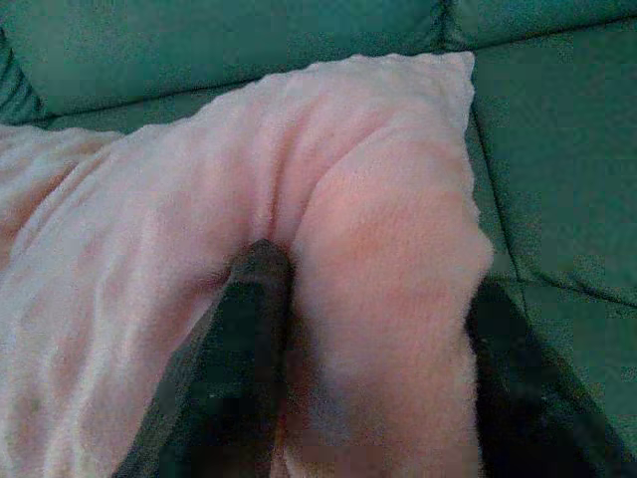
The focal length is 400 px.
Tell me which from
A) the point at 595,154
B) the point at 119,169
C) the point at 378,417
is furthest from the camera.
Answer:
the point at 595,154

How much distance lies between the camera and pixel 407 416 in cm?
6.2

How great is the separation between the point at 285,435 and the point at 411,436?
2.5cm

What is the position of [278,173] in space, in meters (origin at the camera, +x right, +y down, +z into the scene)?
(-0.012, -0.017, 0.108)

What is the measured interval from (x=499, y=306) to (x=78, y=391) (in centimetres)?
8.3

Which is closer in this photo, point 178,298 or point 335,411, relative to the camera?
point 335,411

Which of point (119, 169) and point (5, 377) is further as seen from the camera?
point (119, 169)

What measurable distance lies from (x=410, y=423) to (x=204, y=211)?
67 mm

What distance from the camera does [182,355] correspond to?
0.226ft

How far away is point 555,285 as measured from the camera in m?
0.296

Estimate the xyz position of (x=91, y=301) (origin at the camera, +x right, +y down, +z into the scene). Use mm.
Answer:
(-53, 15, 92)

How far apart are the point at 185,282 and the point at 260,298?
27 mm

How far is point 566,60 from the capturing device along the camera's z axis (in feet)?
1.250

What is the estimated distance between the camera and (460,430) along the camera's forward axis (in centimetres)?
6.1

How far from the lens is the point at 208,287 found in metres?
0.091

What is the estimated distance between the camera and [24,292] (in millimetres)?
106

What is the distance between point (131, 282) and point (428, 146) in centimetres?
7.3

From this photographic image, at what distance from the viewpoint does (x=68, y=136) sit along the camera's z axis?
18.3cm

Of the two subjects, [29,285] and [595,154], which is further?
[595,154]

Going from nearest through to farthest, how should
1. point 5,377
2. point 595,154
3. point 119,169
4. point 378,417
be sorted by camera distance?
point 378,417 < point 5,377 < point 119,169 < point 595,154

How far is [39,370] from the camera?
86mm

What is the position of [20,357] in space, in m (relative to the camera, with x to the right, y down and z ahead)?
(-0.067, 0.027, 0.089)
